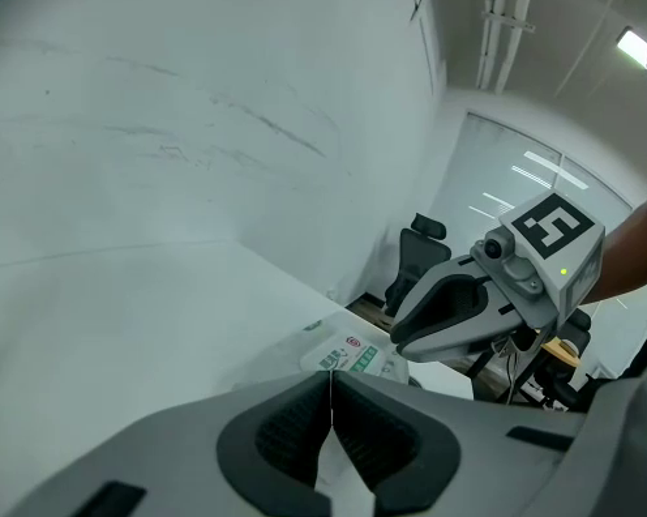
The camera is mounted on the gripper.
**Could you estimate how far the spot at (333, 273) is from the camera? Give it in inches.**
The camera is 51.1 in from the spot at (333, 273).

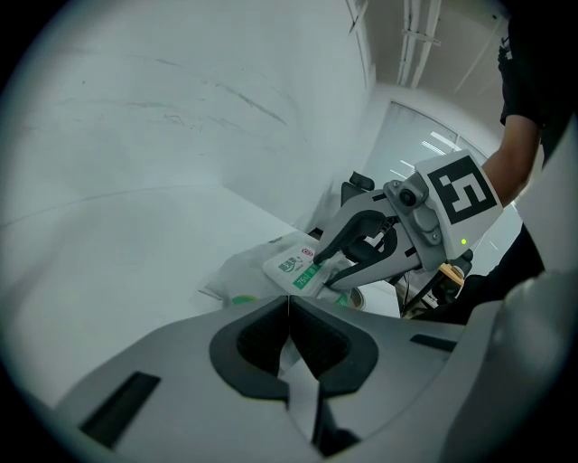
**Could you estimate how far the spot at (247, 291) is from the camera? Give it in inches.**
The camera is 5.0 in from the spot at (247, 291).

